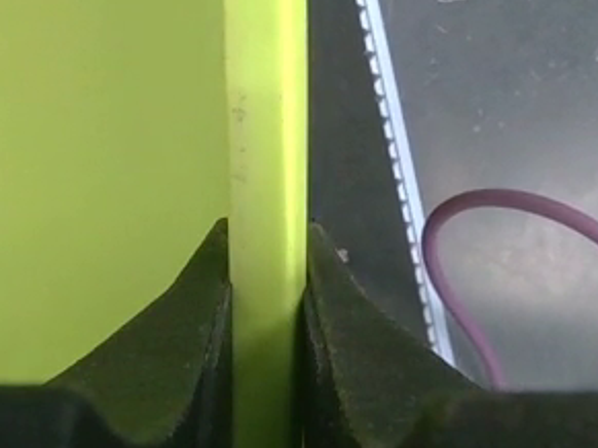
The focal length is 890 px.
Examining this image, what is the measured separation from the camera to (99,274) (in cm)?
20.1

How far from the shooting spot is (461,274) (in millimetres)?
464

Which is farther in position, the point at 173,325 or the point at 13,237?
the point at 13,237

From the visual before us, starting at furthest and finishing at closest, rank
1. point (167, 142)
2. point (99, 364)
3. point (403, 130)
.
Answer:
1. point (403, 130)
2. point (167, 142)
3. point (99, 364)

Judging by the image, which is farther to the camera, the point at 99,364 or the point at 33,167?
the point at 33,167

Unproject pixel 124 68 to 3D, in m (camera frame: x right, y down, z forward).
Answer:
(-0.037, -0.033, 0.185)

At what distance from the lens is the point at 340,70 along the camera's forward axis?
0.411 metres

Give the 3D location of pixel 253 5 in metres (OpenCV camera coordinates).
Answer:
(-0.005, -0.025, 0.100)

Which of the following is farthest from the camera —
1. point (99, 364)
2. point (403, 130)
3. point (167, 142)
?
point (403, 130)

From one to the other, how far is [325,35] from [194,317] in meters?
0.319

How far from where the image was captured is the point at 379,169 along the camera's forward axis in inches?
16.92

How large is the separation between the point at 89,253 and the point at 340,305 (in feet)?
0.351

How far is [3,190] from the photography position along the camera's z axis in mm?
198

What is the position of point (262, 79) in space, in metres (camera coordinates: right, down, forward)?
(-0.004, -0.017, 0.103)

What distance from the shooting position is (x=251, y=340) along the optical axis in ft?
0.358

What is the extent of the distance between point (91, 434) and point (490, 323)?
453mm

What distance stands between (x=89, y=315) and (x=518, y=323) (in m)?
0.328

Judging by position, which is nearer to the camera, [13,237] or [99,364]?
[99,364]

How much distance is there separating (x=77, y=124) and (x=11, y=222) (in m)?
0.029

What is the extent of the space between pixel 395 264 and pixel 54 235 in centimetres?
26.6

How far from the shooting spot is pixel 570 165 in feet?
1.591

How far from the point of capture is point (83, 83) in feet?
0.615

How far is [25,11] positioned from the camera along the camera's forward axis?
18.4cm
